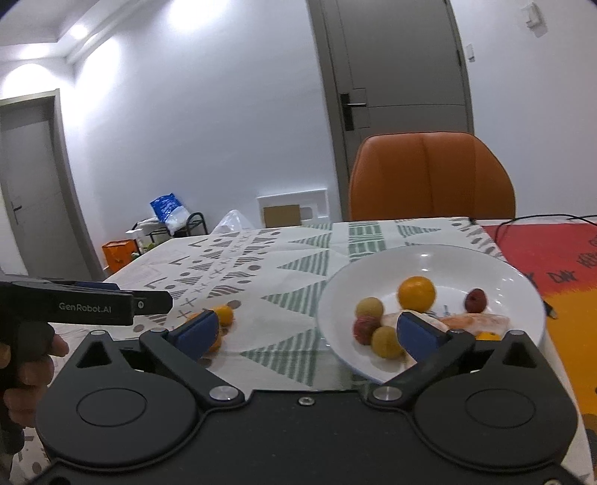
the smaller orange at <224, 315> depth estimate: 29 cm
